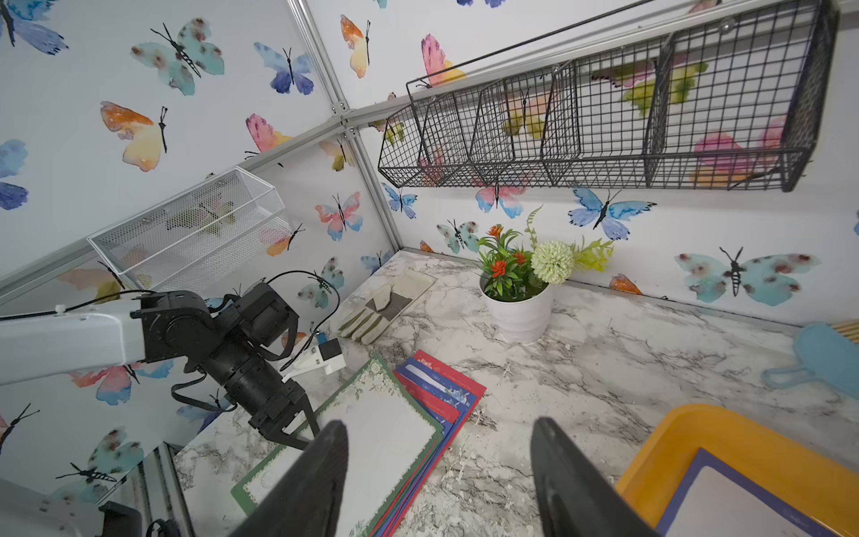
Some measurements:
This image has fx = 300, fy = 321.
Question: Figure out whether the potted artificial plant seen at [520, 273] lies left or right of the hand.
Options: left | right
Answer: right

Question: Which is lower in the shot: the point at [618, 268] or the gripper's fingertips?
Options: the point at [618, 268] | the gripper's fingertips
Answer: the gripper's fingertips

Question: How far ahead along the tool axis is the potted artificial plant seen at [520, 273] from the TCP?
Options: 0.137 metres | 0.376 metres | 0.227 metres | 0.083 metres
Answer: 0.376 metres

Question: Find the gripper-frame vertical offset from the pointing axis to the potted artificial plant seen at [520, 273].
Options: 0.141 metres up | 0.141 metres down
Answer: 0.141 metres down

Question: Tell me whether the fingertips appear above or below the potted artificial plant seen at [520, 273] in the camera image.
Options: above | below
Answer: below

